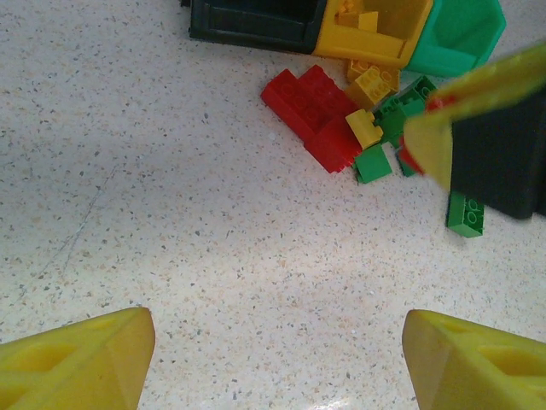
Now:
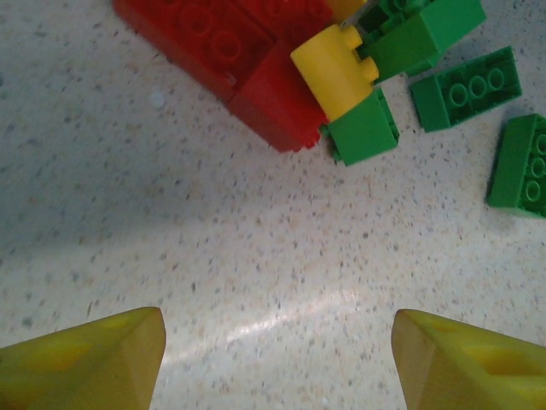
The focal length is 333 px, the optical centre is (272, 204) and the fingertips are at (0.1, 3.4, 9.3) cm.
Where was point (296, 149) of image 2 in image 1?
[338, 170]
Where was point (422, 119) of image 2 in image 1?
[404, 170]
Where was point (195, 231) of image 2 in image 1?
[285, 204]
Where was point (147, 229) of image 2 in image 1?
[261, 197]
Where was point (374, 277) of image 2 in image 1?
[381, 255]
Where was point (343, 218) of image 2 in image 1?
[362, 216]
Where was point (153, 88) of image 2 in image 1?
[270, 131]
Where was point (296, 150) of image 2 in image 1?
[338, 171]
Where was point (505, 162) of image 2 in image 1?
[454, 202]
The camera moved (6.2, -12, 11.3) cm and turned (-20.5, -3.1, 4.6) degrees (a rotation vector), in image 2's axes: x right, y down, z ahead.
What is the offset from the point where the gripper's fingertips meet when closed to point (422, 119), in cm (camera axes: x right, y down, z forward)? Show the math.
In image 1: (404, 170)
Lens distortion: small
Without the rotation = (404, 170) rotated by (20.5, 3.1, -4.6) degrees = (434, 23)
Shift in y = 23 - 119 = -96 px
Pixels from centre = 23 - 204 = -181 px
Depth = (focal length * move down - pixels from centre * move ahead) / shift = (333 * (-12) - (-181) * 11.3) / (-96) = (-3996 - (-2045.3)) / (-96) = -1950.7 / (-96) = 20.3 cm
Right of the camera = (x - centre x) * depth / focal length = (422 - 272) * 20.3 / 333 = 9.1 cm
Down from the camera = (y - centre y) * depth / focal length = (119 - 204) * 20.3 / 333 = -5.2 cm
Offset = (right, down, depth) - fingertips = (9.1, -5.2, 20.3) - (0.1, 3.4, 9.3) = (9.0, -8.6, 11.0) cm
Between the fingers? no
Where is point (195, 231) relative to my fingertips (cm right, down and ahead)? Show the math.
In image 1: (285, 204)
Lens distortion: small
Without the rotation = (285, 204) rotated by (20.5, 3.1, -4.6) degrees = (300, 77)
Shift in y = 77 - 231 = -154 px
Pixels from centre = 77 - 204 = -127 px
Depth = (focal length * move down - pixels from centre * move ahead) / shift = (333 * (-12) - (-127) * 11.3) / (-154) = (-3996 - (-1435.1)) / (-154) = -2560.9 / (-154) = 16.6 cm
Right of the camera = (x - centre x) * depth / focal length = (195 - 272) * 16.6 / 333 = -3.8 cm
Down from the camera = (y - centre y) * depth / focal length = (231 - 204) * 16.6 / 333 = 1.3 cm
Offset = (right, down, depth) - fingertips = (-3.8, 1.3, 16.6) - (0.1, 3.4, 9.3) = (-3.9, -2.1, 7.3) cm
Between the fingers? no
